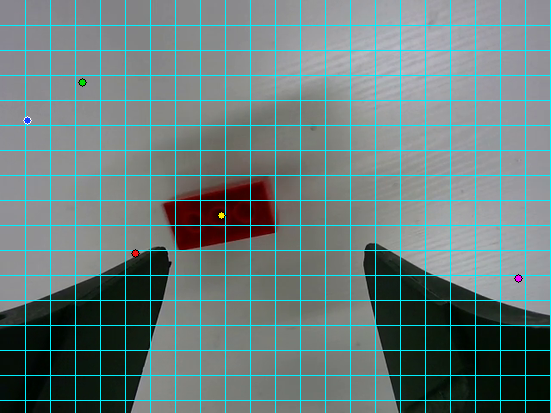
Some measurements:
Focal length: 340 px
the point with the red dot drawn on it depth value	9.7 in.
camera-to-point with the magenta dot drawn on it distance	8.6 in.
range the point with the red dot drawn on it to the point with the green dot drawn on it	4.7 in.
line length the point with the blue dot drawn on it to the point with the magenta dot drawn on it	13.5 in.
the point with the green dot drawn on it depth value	8.5 in.
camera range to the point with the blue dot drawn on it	9.0 in.
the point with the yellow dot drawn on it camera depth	8.3 in.
